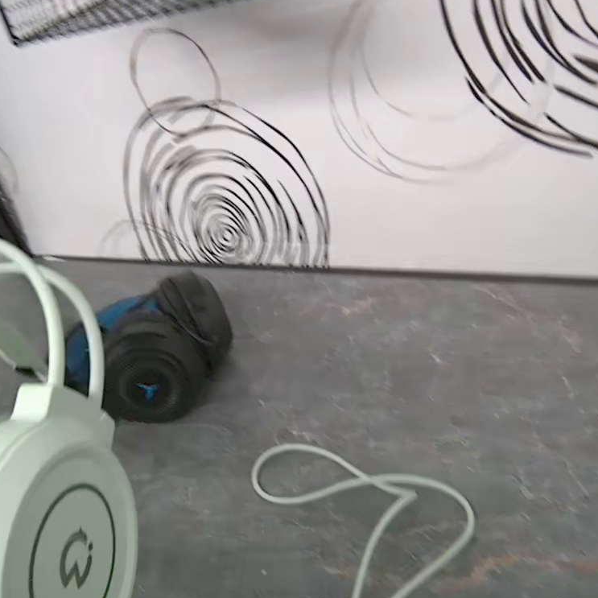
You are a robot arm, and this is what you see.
the mint-green headphones located at (3, 562) depth from viewpoint: 17.3 cm.
the black headphones located at (164, 327) depth from viewpoint: 48.4 cm.
Euclidean the mint-green headphones located at (3, 562)–the black headphones located at (164, 327): 32.2 cm.
the black headphones located at (164, 327) breadth: 12.0 cm.
